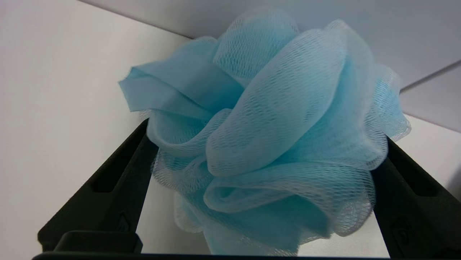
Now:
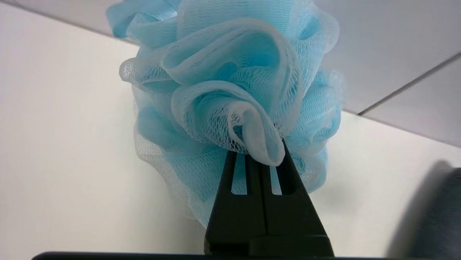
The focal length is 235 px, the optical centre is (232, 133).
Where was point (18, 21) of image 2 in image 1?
out of view
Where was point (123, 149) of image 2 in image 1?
[96, 135]
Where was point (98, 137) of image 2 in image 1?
[64, 120]
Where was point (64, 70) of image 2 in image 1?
[22, 34]
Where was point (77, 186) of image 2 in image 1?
[38, 179]
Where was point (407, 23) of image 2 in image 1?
out of view
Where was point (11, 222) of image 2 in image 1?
out of view
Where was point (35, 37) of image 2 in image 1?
out of view
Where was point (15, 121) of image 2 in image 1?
out of view
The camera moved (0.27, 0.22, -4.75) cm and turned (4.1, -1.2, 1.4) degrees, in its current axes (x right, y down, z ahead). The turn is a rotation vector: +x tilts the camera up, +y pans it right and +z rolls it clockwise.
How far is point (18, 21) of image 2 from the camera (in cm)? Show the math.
In image 1: out of view, so can't triangulate
Depth ≈ 31.0 cm
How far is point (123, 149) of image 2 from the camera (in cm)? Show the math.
In image 1: (96, 135)
Lens distortion: small
With the camera's turn undone = (96, 135) rotated by (-4.1, 1.2, -1.4) degrees = (102, 155)
Shift in x = 102 − 123 = -21 px
Pixels from centre = 102 − 232 = -130 px
Depth = (focal length × move right − pixels from centre × move ahead) / shift = (235 × 0.27 − (-130) × (-4.75)) / (-21) = (63.45 − 617.5) / (-21) = -554.05 / (-21) = 26.4 cm
